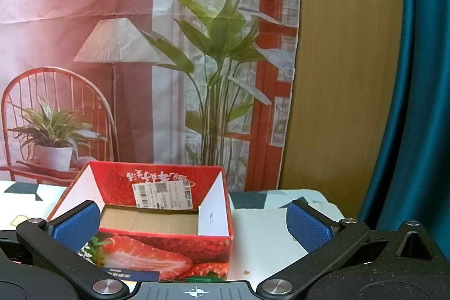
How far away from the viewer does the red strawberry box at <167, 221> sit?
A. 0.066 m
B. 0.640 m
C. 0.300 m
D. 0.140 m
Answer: B.
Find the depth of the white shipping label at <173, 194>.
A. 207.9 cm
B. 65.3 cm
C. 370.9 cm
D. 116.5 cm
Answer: B.
